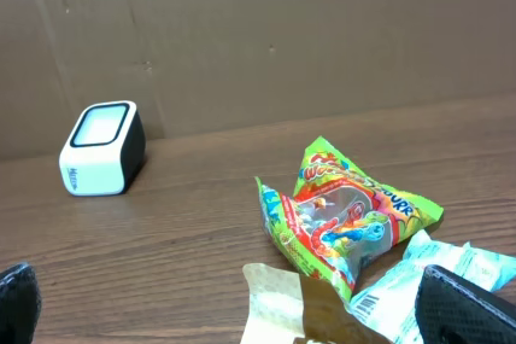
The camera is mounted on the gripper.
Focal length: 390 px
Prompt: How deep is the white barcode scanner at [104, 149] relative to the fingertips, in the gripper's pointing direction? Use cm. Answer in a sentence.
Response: Looking down the gripper's axis, the fingertips are behind the white barcode scanner at [104, 149] by 38.3 centimeters.

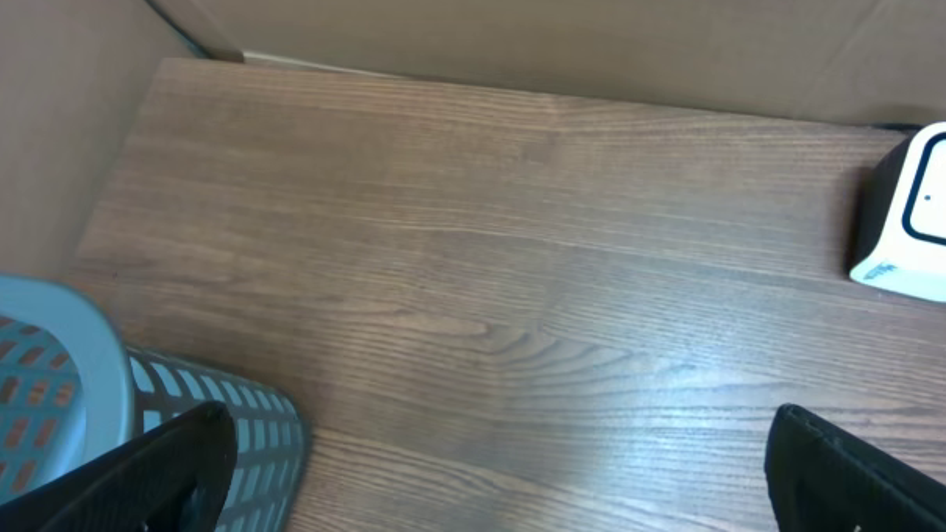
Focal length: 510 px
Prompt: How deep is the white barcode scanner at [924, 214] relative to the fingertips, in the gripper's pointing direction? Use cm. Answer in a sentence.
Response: Looking down the gripper's axis, the fingertips are behind the white barcode scanner at [924, 214] by 29.2 centimeters.

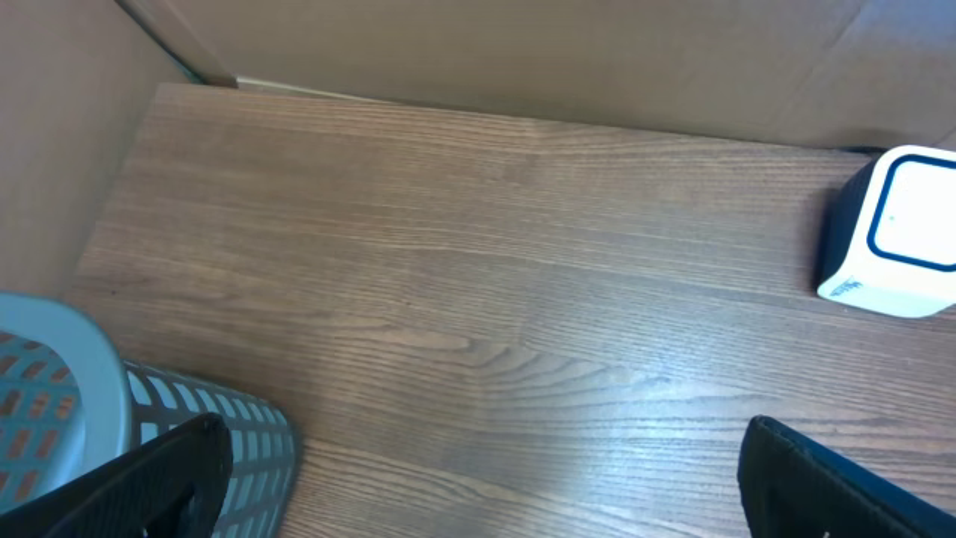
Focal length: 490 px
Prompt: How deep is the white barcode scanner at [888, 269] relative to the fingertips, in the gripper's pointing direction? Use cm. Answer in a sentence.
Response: Looking down the gripper's axis, the fingertips are behind the white barcode scanner at [888, 269] by 28.0 centimeters.

